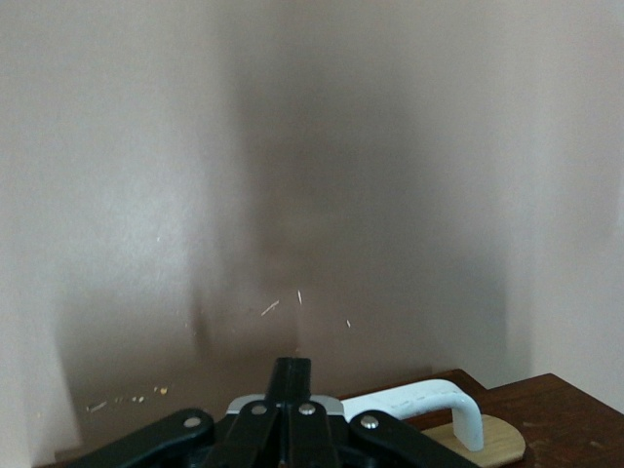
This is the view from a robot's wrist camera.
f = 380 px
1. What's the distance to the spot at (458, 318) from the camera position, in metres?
0.336 metres
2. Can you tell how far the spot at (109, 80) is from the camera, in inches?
9.6 inches
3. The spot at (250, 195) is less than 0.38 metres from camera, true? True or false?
True
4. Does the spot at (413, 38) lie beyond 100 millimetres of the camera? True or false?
True
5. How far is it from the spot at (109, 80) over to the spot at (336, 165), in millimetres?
164 millimetres
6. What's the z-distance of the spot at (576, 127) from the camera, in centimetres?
33.2 centimetres
